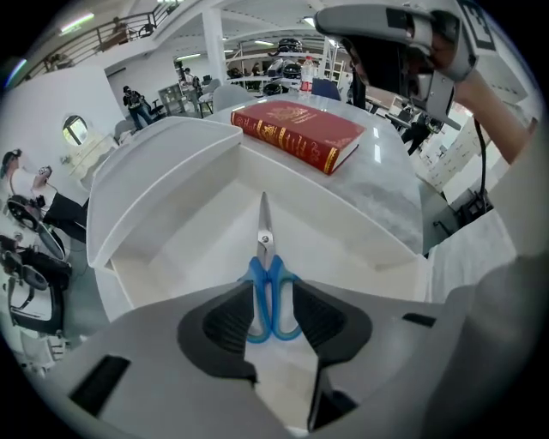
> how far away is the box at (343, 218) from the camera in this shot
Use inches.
approx. 4.4 inches
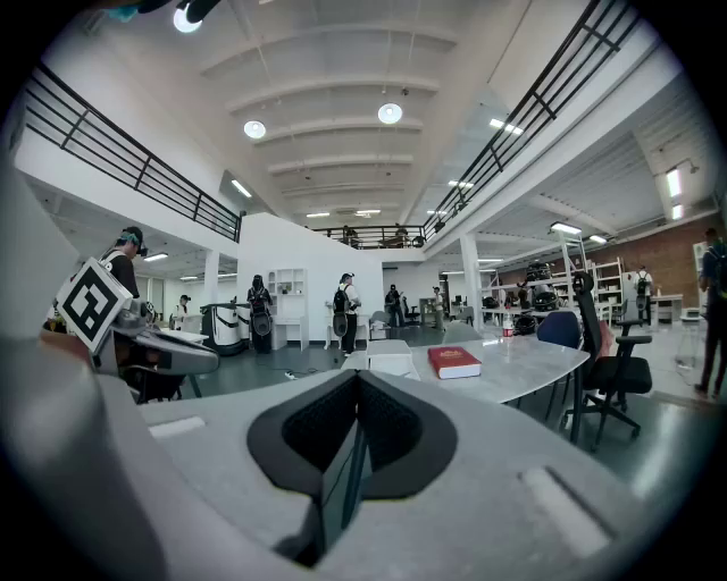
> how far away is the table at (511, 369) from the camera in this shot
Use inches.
approx. 20.6 inches
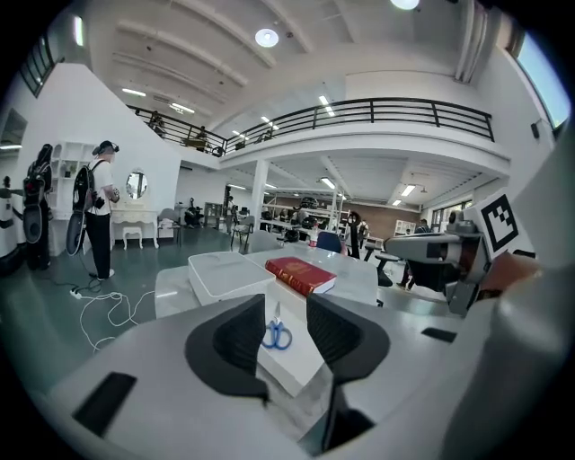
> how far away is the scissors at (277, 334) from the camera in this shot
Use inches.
approx. 10.1 inches
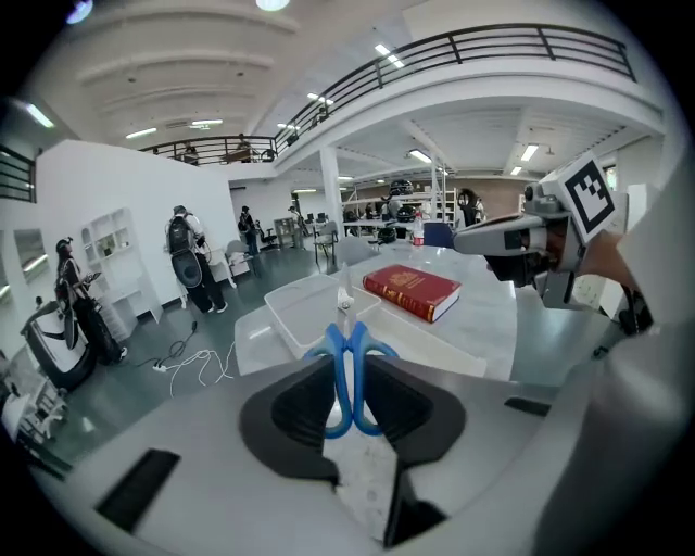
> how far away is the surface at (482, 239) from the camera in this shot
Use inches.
approx. 5.9 inches
